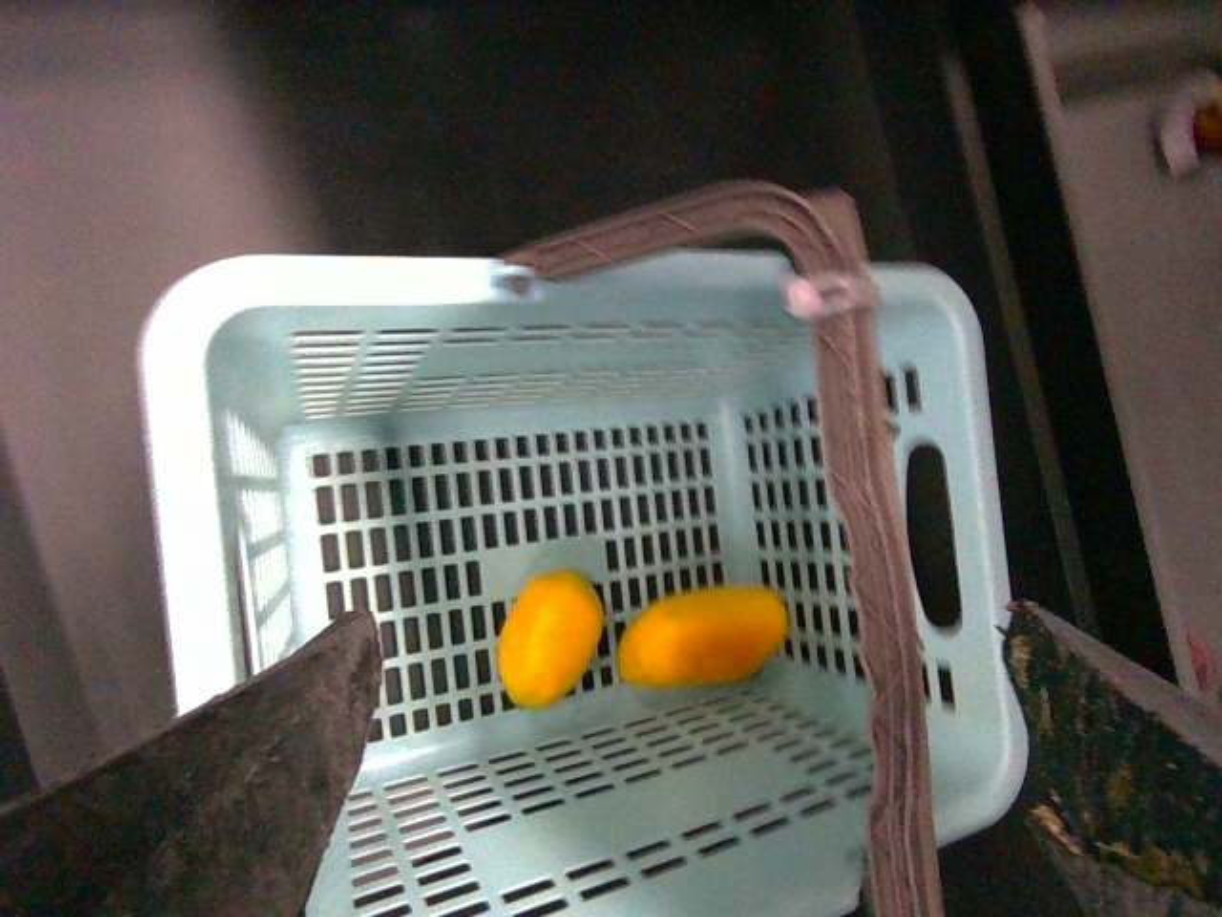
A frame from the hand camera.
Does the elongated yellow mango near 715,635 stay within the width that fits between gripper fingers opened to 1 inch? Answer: no
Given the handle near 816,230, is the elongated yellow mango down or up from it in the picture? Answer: down
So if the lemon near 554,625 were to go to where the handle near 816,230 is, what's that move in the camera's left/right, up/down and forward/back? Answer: 3.7 inches right, 6.4 inches up and 8.2 inches back
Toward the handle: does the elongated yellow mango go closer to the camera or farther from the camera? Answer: closer
